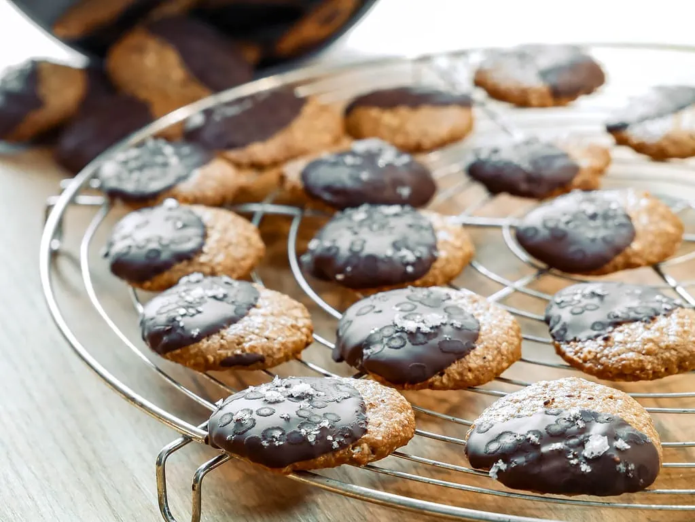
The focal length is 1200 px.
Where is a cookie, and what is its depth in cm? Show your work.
Location: (312, 423)
Edge pixels: (208, 427), (414, 419)
Apparent size = √((414 - 208)² + (427 - 419)²) = 206 px
Real size ≈ 6.3 cm
Distance from the camera = focal length × real size / apparent size = 1200 × 6.3 / 206 = 36.7 cm
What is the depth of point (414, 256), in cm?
45.7
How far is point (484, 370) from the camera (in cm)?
40.8
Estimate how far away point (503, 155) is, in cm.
52.5
